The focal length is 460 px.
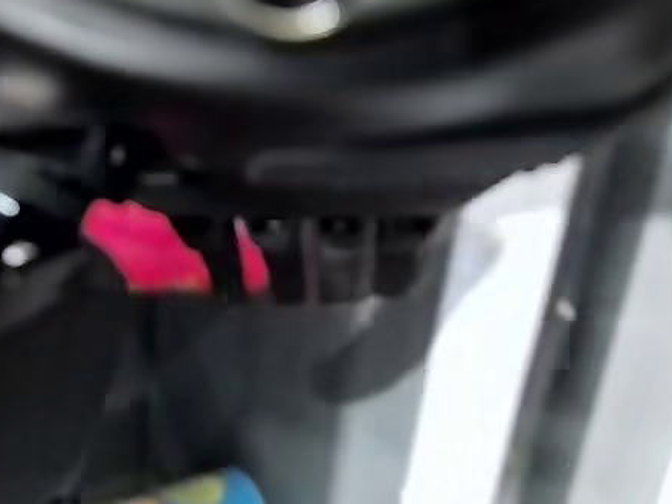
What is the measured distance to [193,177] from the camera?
0.07m

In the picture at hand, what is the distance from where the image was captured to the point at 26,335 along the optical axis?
0.06 metres

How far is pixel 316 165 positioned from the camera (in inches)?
2.46

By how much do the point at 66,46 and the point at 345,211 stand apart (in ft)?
0.14

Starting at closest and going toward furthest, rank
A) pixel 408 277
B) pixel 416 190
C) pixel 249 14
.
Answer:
pixel 249 14 < pixel 416 190 < pixel 408 277

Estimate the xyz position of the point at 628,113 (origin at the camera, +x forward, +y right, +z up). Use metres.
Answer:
(0.057, 0.034, 0.016)

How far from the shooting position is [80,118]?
0.06m

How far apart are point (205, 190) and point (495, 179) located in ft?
0.14

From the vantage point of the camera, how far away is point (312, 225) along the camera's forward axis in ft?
0.30

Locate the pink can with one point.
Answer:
(148, 248)

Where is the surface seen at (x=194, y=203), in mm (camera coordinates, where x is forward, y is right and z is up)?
(75, -22, 7)

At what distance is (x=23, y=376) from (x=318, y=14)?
63 mm

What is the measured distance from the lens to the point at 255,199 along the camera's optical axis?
0.241ft

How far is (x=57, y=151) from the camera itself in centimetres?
6.1

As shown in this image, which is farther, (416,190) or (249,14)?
(416,190)

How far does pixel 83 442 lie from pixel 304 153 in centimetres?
6.6

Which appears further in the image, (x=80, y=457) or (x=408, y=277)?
(x=408, y=277)

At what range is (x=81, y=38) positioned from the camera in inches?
1.94
